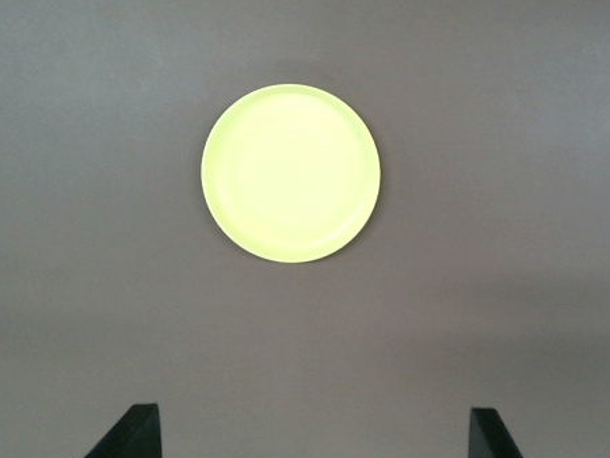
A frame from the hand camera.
Of the spot at pixel 502,449 and the spot at pixel 121,199, the more remote from the camera is the spot at pixel 121,199.
A straight line from the spot at pixel 121,199 to the spot at pixel 167,221 would be 2.1 inches long.
From the lens, the spot at pixel 167,221 is about 23.0 inches away.
Along the camera's viewing axis, the spot at pixel 435,453 is 23.7 inches out.
The spot at pixel 73,172 appears at a camera distance of 22.9 inches.
Measured point to point, the spot at pixel 435,453 and the spot at pixel 73,172 are 20.2 inches apart.
The camera sees the spot at pixel 84,394 at a depth of 24.4 inches.
